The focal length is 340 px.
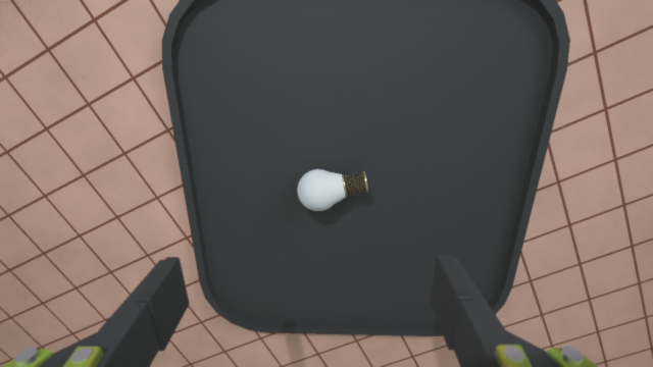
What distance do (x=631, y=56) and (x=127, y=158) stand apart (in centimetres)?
36.9

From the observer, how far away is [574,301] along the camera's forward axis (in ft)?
0.992

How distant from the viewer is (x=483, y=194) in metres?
0.263

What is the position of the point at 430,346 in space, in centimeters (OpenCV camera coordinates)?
(10.1, 15.8, 32.7)

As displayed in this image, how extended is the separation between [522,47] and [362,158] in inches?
5.09

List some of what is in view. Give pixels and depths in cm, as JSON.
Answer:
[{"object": "bulb", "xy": [328, 188], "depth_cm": 23.5}, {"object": "tray", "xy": [354, 108], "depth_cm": 24.1}]

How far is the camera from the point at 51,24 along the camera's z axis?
22.8cm

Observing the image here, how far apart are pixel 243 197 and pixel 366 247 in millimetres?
110

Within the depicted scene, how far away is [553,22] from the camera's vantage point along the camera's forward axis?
21.2 centimetres

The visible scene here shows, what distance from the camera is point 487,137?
0.246 meters

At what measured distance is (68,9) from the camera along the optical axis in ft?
0.737

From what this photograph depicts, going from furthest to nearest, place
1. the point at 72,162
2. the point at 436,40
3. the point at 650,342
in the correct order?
the point at 650,342 → the point at 72,162 → the point at 436,40

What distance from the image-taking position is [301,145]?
0.252 metres

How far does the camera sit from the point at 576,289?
297 millimetres

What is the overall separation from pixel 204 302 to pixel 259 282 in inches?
2.37

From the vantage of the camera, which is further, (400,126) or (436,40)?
(400,126)

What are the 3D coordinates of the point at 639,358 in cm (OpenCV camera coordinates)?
(30.3, 16.9, 32.5)

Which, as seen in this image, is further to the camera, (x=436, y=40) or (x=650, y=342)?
(x=650, y=342)
